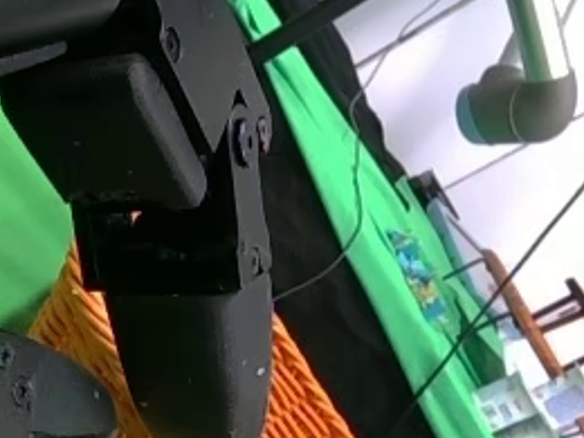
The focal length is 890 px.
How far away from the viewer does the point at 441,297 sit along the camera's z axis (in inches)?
46.30

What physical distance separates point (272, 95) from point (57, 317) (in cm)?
61.6

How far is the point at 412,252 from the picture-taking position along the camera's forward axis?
116.9cm

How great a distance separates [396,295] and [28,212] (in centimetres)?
58.4

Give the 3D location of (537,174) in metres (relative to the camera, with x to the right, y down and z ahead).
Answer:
(0.525, -0.095, 2.040)

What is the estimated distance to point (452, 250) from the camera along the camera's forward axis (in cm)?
163.8

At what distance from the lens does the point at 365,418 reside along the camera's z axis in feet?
3.34

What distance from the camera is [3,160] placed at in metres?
0.47

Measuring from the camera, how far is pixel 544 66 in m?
1.48

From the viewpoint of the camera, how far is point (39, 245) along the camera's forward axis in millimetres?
464

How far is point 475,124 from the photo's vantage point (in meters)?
1.60

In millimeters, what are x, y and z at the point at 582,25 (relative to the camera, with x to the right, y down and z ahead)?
(586, -394, 1948)

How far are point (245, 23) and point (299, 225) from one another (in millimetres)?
224

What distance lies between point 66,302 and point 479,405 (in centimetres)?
79.7

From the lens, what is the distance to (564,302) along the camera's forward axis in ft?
4.35

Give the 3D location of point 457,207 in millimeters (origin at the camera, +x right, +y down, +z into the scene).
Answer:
(356, -23, 2045)
